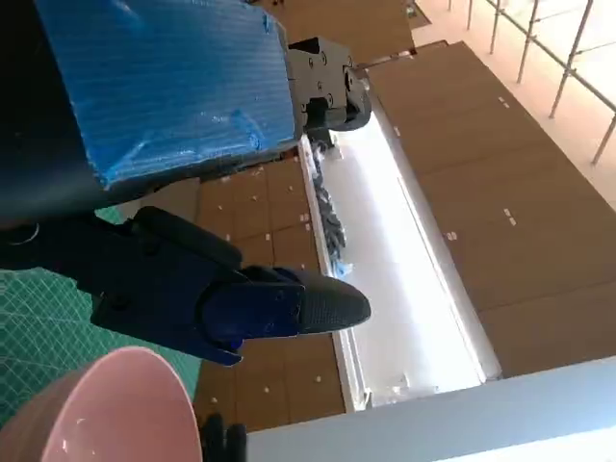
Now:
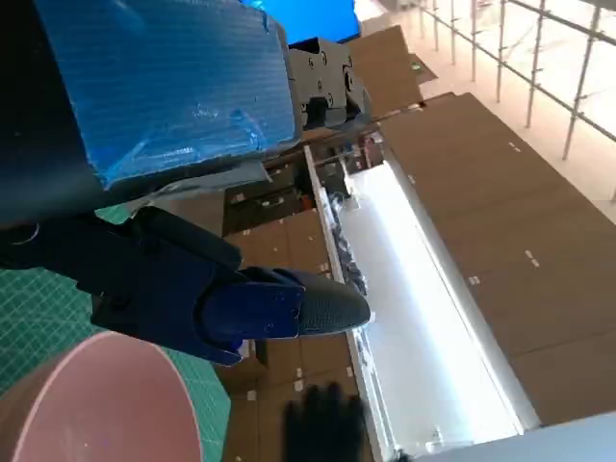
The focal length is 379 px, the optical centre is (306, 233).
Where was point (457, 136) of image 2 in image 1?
[447, 87]
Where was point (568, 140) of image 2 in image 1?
[557, 97]
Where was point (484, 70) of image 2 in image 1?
[480, 18]
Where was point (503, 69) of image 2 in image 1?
[500, 18]
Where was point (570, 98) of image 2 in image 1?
[565, 53]
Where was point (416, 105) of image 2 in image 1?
[407, 52]
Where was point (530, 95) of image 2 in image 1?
[525, 48]
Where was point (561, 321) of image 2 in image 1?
[531, 279]
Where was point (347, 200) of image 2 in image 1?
[330, 150]
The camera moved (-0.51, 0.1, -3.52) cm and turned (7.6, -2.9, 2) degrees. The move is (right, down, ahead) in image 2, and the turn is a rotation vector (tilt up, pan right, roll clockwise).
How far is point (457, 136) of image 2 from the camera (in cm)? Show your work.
Match in image 1: (447, 87)
Lens distortion: small
Without the rotation = (447, 87) rotated by (-7.6, 2.9, -2) degrees = (459, 135)
Shift in x = 459 - 457 = 2 px, too small to triangulate
Estimated depth ≈ 302.8 cm
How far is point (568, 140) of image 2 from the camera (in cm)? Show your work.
Match in image 1: (557, 97)
Lens distortion: small
Without the rotation = (557, 97) rotated by (-7.6, 2.9, -2) degrees = (571, 139)
Shift in x = 571 - 568 = 3 px, too small to triangulate
Estimated depth ≈ 293.3 cm
